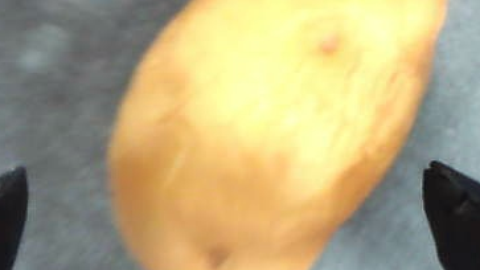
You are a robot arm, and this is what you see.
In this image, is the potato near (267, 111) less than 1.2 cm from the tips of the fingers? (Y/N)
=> N
